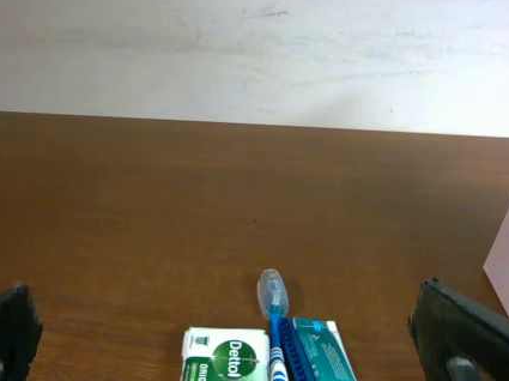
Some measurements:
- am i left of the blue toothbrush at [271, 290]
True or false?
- True
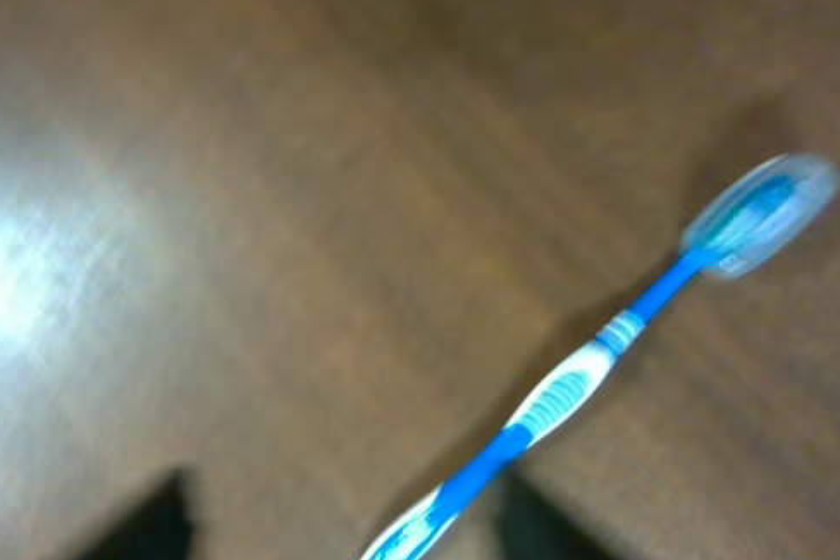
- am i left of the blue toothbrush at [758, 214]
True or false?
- True
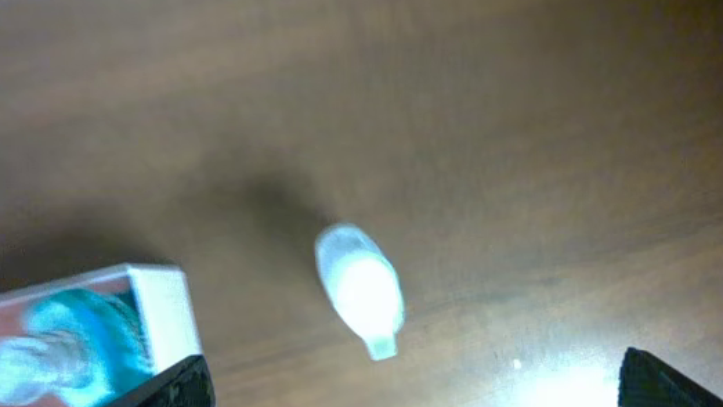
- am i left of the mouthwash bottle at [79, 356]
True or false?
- False
